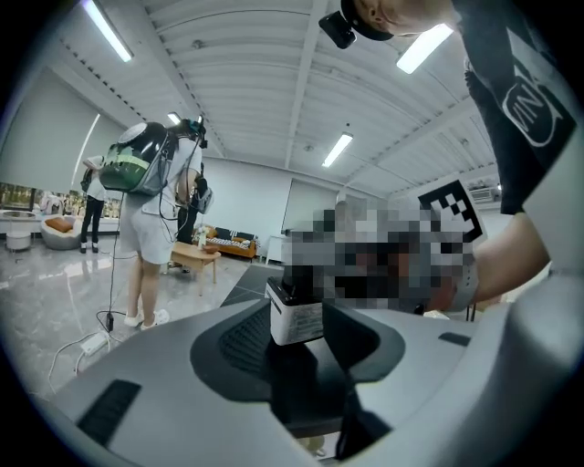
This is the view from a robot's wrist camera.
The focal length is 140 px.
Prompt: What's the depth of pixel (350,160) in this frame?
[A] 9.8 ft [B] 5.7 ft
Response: [A]

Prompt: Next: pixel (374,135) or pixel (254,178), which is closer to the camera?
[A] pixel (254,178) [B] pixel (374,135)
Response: [B]

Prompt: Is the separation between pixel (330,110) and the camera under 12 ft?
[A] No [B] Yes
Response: [B]

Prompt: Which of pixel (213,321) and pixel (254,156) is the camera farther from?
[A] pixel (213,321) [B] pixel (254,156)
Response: [B]

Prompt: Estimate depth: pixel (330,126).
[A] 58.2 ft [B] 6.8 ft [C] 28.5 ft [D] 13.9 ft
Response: [B]

